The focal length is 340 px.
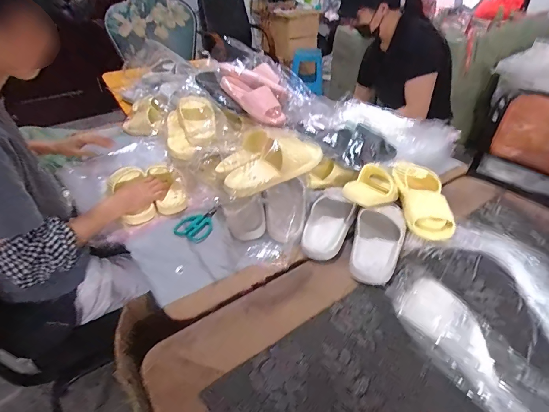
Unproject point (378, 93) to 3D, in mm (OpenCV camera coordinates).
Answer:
(460, -496, 1512)

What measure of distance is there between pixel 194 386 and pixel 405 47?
137.6cm

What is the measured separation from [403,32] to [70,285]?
139.3 centimetres

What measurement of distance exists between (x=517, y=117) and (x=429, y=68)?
1.007 m

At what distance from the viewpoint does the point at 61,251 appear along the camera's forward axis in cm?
69.3

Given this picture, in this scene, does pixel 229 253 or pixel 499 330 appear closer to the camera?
pixel 499 330

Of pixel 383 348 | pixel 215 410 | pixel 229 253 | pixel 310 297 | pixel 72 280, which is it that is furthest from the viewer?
pixel 72 280

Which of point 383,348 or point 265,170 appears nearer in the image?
point 383,348

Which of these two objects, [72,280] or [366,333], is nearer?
[366,333]

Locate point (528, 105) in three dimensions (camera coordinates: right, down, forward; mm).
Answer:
(1444, -569, 1937)

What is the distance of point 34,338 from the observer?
79.0 cm

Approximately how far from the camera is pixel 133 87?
1.433 metres

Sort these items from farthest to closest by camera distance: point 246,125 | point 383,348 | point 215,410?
point 246,125 > point 383,348 > point 215,410

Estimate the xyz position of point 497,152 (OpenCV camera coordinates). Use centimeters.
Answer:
(135.8, -32.7, 208.0)

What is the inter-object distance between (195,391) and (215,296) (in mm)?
182

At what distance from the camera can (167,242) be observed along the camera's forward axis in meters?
0.780

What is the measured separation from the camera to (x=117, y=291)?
89.9 centimetres

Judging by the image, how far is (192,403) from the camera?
500mm

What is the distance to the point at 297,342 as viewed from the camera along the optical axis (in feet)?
1.878

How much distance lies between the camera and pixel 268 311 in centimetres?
61.7

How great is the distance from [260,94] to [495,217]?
716mm

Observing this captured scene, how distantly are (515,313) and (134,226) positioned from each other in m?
0.798

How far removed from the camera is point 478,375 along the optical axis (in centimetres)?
51.4
